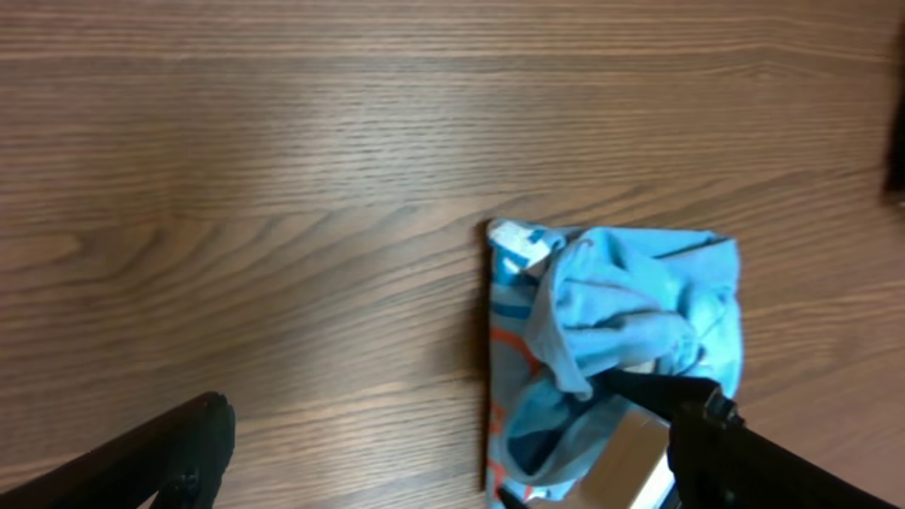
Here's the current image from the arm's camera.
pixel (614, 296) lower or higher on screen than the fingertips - higher
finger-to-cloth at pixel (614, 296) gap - 8.8 inches
